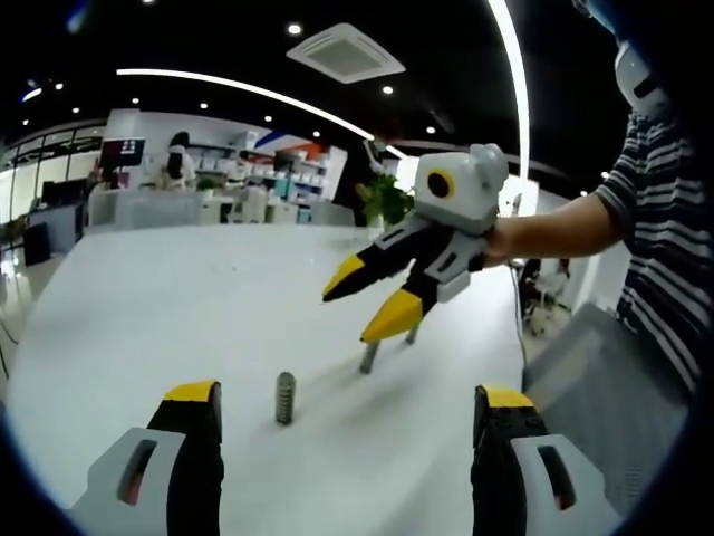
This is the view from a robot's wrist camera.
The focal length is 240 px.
Operator: What is the distance between the camera and the point at (481, 170)?
Robot: In camera coordinates, the point at (481, 170) has a depth of 0.165m.
Operator: What is the distance between the camera and the point at (446, 133)?
Robot: In camera coordinates, the point at (446, 133) has a depth of 3.843m.
Operator: What is the distance between the camera and the point at (441, 158)?
Robot: In camera coordinates, the point at (441, 158) has a depth of 0.179m.
Operator: What is the distance between the camera and the point at (382, 366)?
Robot: In camera coordinates, the point at (382, 366) has a depth of 0.286m.
Operator: What is the distance between the camera and the point at (331, 82)?
Robot: In camera coordinates, the point at (331, 82) has a depth of 2.926m.
Operator: What is the distance between the camera and the point at (216, 396)?
Robot: In camera coordinates, the point at (216, 396) has a depth of 0.087m.
